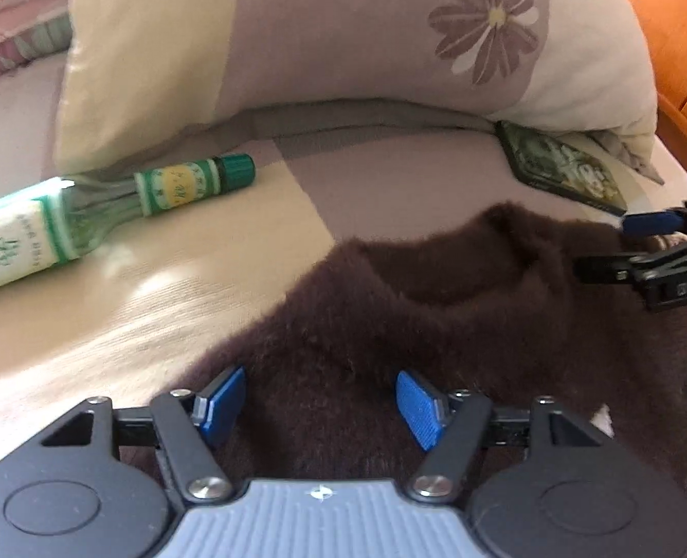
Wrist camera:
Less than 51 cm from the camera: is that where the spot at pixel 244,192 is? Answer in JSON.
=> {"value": true}
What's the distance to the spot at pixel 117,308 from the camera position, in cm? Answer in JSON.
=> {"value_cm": 16.2}
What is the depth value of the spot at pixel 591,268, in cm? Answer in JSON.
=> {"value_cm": 21.3}
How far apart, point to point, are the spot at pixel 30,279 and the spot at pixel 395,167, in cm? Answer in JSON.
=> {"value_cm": 23.7}
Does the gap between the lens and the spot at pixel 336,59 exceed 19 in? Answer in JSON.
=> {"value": false}
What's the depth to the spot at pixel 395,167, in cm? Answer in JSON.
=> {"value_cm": 24.9}
